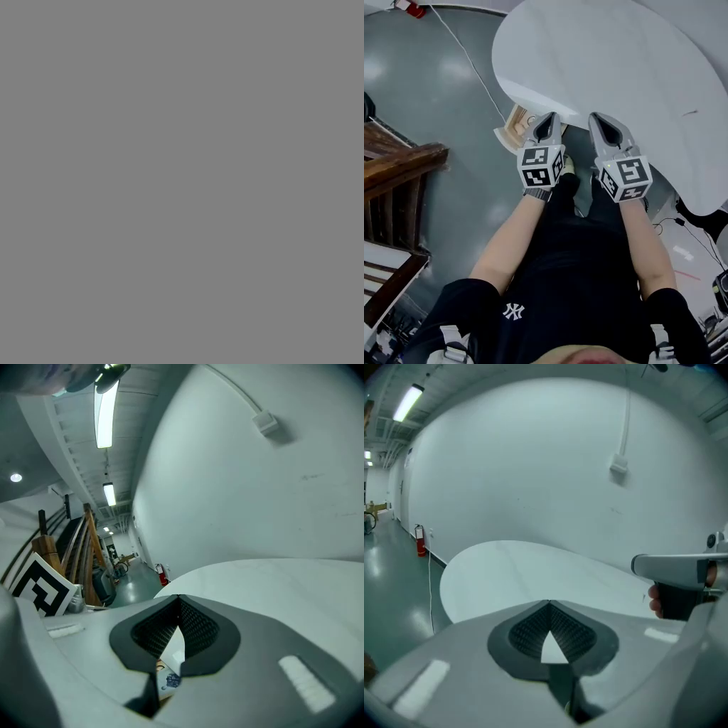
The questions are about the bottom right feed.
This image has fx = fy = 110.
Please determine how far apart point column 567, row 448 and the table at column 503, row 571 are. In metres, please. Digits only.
0.700
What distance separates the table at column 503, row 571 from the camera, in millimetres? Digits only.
312
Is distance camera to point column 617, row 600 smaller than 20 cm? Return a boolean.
false
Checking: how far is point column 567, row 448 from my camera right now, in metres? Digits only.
0.483
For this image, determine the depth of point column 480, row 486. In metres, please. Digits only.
0.661
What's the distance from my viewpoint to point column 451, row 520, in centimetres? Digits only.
82.0
